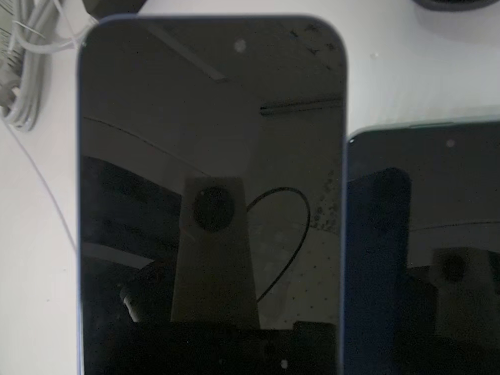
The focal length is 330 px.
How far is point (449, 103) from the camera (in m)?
0.147
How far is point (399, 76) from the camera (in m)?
0.160
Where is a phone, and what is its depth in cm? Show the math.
Position in the image: (212, 109)
Edge pixels: (79, 272), (340, 272)
Apparent size = 340 - 79 = 261 px
Physical size ≈ 6.5 cm
Distance = focal length × physical size / apparent size = 330 × 6.5 / 261 = 8.2 cm
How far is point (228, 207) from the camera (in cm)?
8.2
